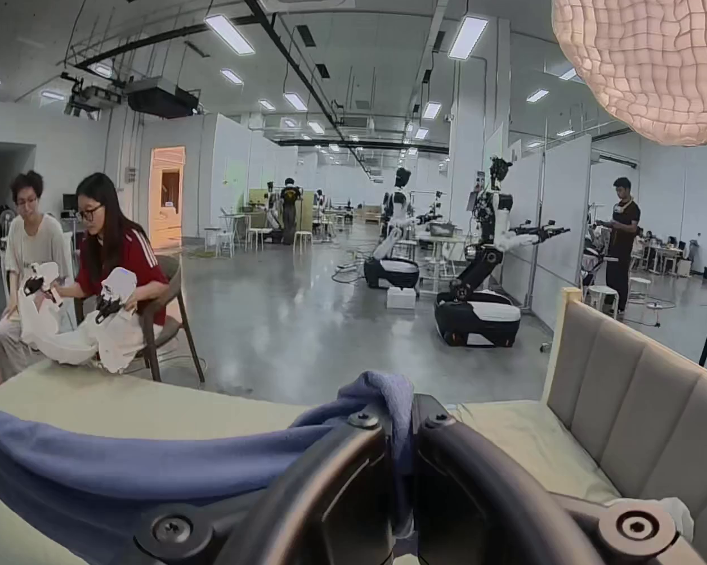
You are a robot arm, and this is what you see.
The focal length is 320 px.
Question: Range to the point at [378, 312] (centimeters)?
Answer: 324.0 centimeters

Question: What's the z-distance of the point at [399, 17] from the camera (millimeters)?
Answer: 4604 millimeters

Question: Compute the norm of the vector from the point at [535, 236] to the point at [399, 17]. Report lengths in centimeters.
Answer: 531.0 centimeters

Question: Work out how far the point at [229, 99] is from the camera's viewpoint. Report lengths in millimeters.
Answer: 6582 millimeters

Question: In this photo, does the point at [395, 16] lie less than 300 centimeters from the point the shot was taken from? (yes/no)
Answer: No

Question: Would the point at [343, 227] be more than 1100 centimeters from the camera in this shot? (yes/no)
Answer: No

